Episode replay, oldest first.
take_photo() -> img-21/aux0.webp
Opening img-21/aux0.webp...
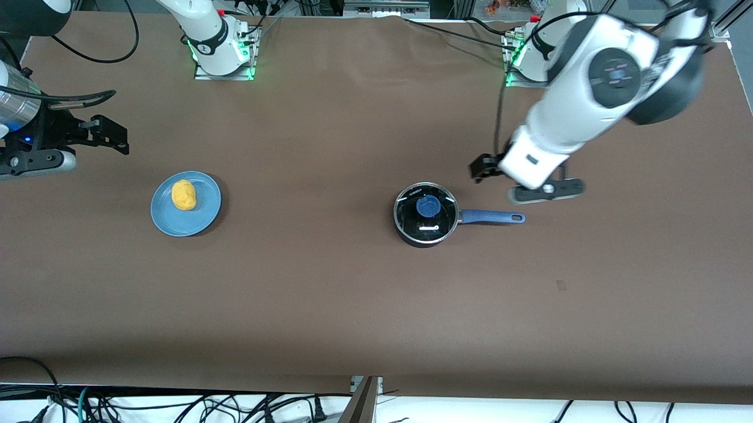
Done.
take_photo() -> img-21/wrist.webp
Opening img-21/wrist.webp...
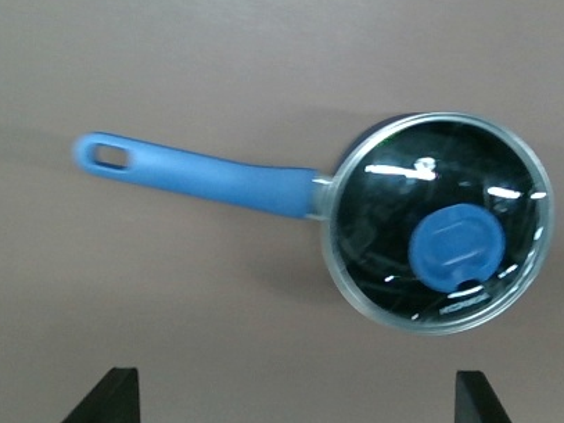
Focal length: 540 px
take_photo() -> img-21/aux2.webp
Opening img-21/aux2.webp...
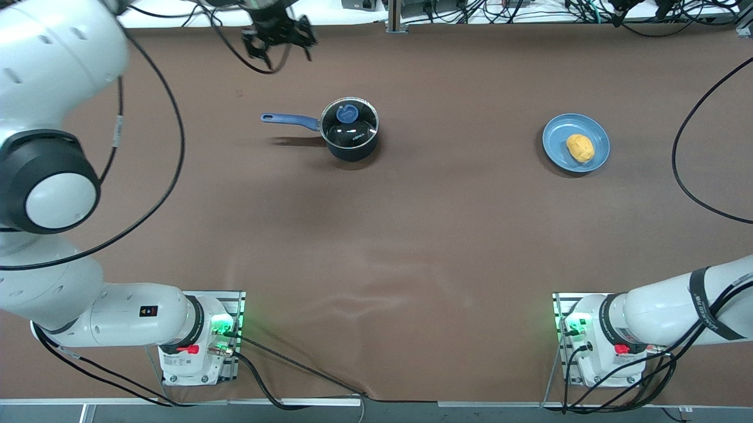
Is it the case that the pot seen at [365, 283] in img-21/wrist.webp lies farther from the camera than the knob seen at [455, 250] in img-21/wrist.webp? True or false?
True.
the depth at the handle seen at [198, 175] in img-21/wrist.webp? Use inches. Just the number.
15.1
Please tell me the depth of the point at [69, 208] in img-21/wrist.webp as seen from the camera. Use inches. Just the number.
18.9
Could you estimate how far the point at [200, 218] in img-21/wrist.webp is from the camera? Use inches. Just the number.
18.9
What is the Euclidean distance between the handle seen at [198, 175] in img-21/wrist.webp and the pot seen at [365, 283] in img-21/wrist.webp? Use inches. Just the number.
5.8
